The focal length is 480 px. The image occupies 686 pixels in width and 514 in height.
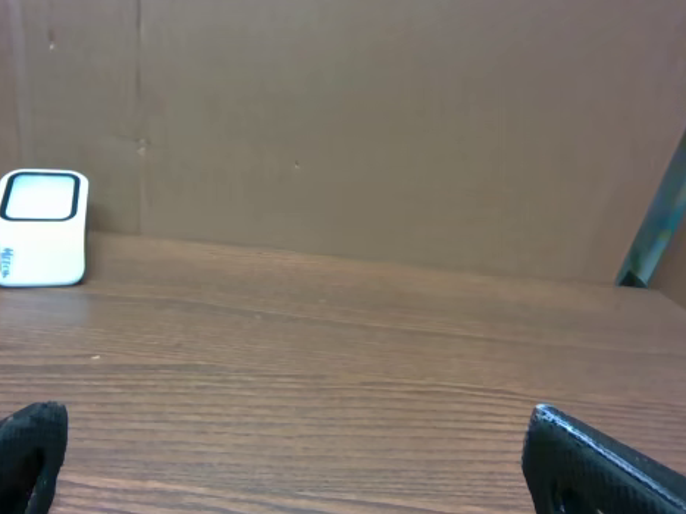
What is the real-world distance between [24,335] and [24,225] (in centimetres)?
12.1

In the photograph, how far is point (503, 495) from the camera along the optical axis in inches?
13.16

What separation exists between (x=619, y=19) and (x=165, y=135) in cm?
55.8

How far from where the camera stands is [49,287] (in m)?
0.461

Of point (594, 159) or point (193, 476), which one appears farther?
point (594, 159)

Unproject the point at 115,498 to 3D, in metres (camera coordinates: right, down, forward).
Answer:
(-0.136, 0.145, 0.271)

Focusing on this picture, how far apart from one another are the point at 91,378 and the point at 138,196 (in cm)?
31.0

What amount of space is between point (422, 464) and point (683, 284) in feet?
1.836

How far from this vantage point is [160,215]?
616mm

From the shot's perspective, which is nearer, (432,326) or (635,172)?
(432,326)

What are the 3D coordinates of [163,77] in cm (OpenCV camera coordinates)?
(-21.5, -21.6, 55.0)

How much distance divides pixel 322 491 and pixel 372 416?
8.7 centimetres

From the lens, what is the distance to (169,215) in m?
0.618

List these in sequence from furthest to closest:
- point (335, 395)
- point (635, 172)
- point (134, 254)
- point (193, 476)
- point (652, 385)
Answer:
point (635, 172) → point (134, 254) → point (652, 385) → point (335, 395) → point (193, 476)

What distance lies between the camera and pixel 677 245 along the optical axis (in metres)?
0.721

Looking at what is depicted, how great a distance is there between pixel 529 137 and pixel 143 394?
54.6cm

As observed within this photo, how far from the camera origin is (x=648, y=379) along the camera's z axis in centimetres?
50.6

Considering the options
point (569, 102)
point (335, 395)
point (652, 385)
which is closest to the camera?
point (335, 395)

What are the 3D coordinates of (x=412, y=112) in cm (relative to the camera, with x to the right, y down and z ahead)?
(8.4, -18.0, 60.5)

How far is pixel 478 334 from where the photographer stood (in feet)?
1.744

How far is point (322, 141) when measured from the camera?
0.605 metres

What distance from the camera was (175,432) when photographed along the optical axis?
326mm

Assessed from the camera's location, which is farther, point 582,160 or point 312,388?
point 582,160
